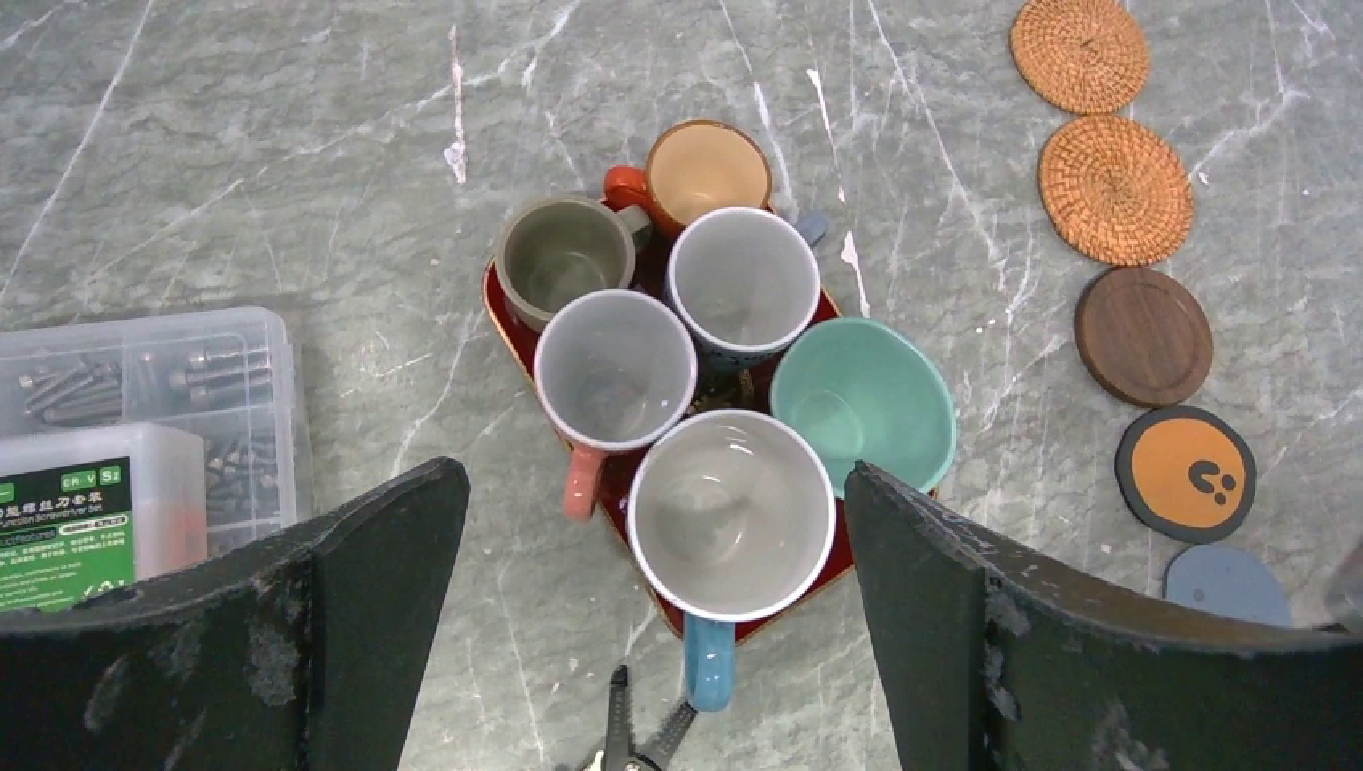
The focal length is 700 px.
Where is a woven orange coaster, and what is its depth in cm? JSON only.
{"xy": [1109, 169], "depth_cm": 45.0}
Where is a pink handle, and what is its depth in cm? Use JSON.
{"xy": [589, 458], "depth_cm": 30.0}
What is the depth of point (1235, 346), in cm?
44.0
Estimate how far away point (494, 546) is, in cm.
35.8
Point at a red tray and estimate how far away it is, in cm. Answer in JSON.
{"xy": [740, 392], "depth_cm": 38.7}
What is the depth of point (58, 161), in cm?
37.1
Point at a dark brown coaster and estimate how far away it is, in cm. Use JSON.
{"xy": [1143, 330], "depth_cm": 42.7}
